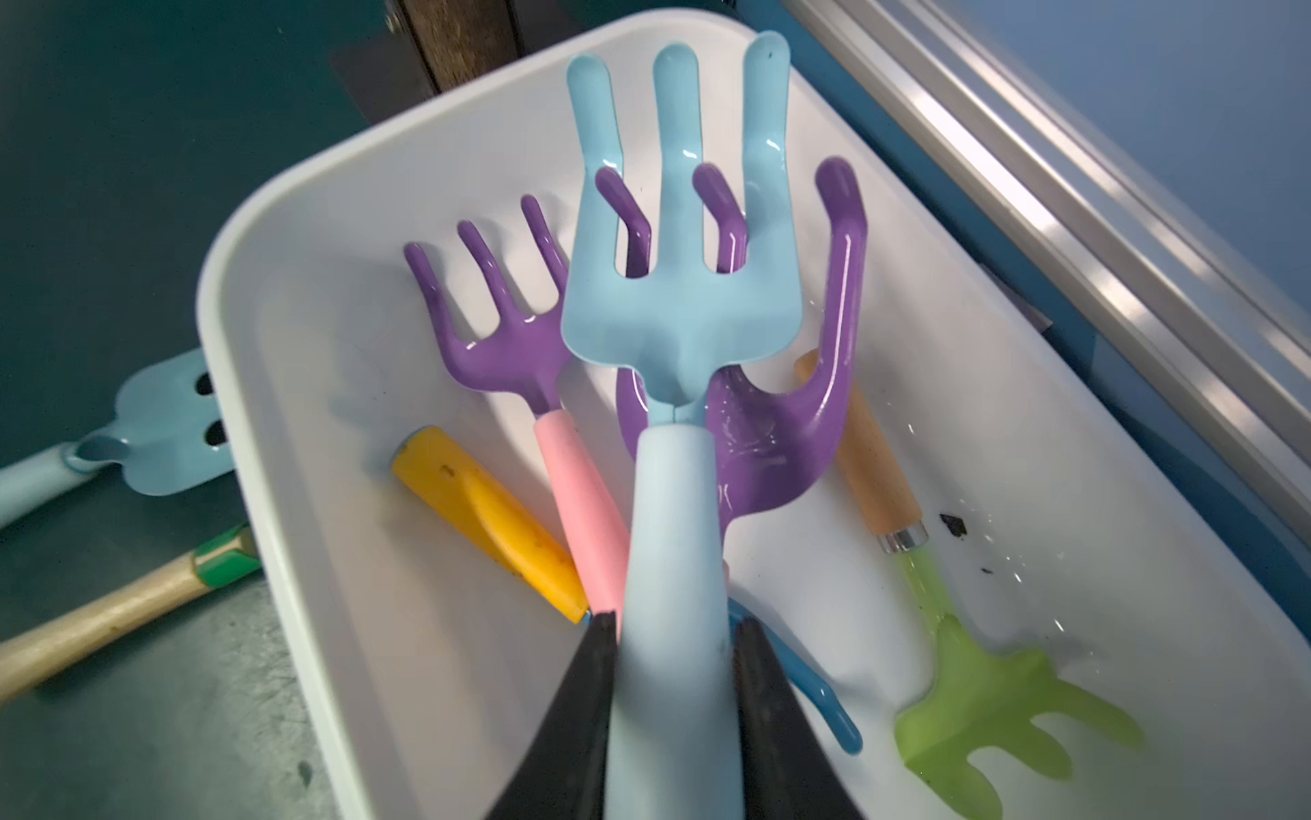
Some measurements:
If you cropped inward from the right edge of this photo, which would be cut off first, the pale blue hand rake at pixel (680, 322) or the yellow handle at pixel (434, 468)?
the pale blue hand rake
With y measured upward from the image's bottom edge, which of the pale blue hand rake at pixel (680, 322) or the yellow handle at pixel (434, 468) comes first when sorting by y ascending?
the yellow handle
Seen from the reverse side of a transparent slide of this photo, which side of the pale blue hand rake at pixel (680, 322) is the yellow handle at pixel (434, 468) on: left or right?
right
